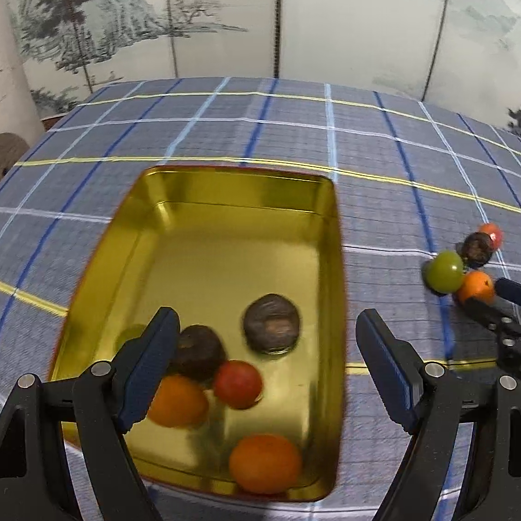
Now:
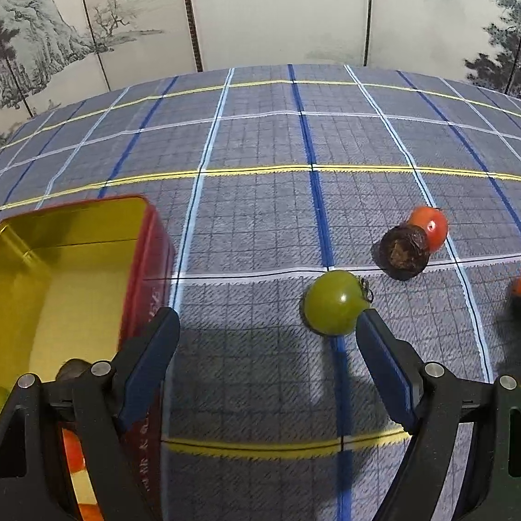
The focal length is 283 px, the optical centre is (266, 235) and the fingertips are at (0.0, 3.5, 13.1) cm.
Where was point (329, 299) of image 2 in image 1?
[447, 269]
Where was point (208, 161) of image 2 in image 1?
[336, 162]
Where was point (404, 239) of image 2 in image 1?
[480, 240]
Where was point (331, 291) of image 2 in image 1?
[447, 263]
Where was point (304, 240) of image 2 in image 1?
[416, 232]
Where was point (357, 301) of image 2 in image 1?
[461, 272]
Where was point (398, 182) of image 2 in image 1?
[466, 205]
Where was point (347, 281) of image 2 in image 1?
[456, 259]
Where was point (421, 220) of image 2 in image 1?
[488, 231]
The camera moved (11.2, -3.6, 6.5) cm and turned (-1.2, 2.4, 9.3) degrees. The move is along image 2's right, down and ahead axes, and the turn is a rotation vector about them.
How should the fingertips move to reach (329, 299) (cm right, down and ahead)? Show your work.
In image 1: (447, 269)
Lens distortion: too large to triangulate
Estimated depth ≈ 13.8 cm
Right of the camera ≈ 3.2 cm
Down from the camera ≈ 3.2 cm
Offset = (right, down, depth) − fingertips = (3.2, 3.2, 13.8) − (0.0, 3.5, 13.1) = (3.2, -0.3, 0.7) cm
Between the fingers? maybe
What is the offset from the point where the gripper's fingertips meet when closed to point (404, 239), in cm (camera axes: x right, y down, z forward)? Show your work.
In image 1: (480, 240)
Lens distortion: too large to triangulate
Estimated depth ≈ 16.1 cm
Right of the camera ≈ 8.6 cm
Down from the camera ≈ 0.3 cm
Offset = (right, down, depth) − fingertips = (8.6, 0.3, 16.1) − (0.0, 3.5, 13.1) = (8.6, -3.2, 3.0) cm
Between the fingers? no
